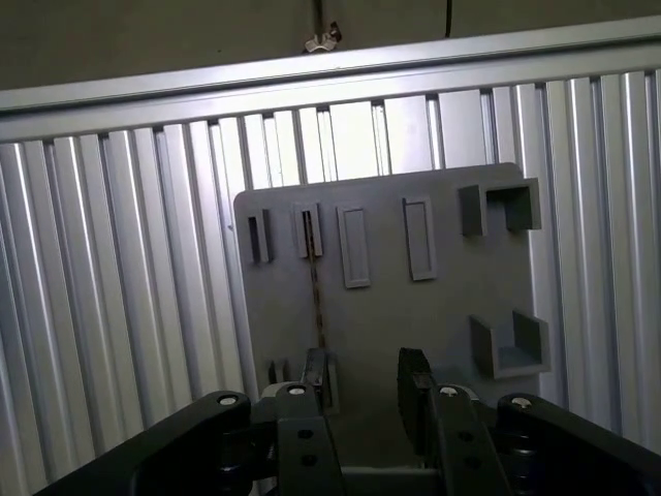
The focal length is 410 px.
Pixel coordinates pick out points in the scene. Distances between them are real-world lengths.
What is the direct line distance between the spot at pixel [546, 160] and the spot at pixel [508, 261]? No need to be exact. Answer: 79 mm
What is the direct line distance between the spot at pixel [569, 366] and the spot at pixel [504, 152]? No need to be exact. Answer: 168 mm
What is the direct line distance between the spot at pixel [565, 353] and the spot at pixel [28, 338]? No need to be exact. Answer: 403 mm
